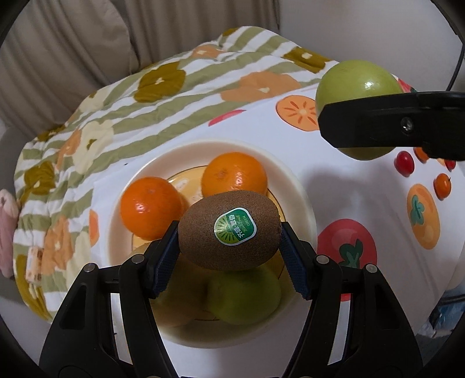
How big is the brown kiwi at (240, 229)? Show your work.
Physical size ~ 5.7 cm
Edges: (178, 234), (281, 227)
Size in the image = sqrt((281 - 178)**2 + (234 - 227)**2) = 103 px
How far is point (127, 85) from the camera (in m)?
0.716
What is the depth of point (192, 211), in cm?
9.8
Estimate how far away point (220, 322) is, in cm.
11.3
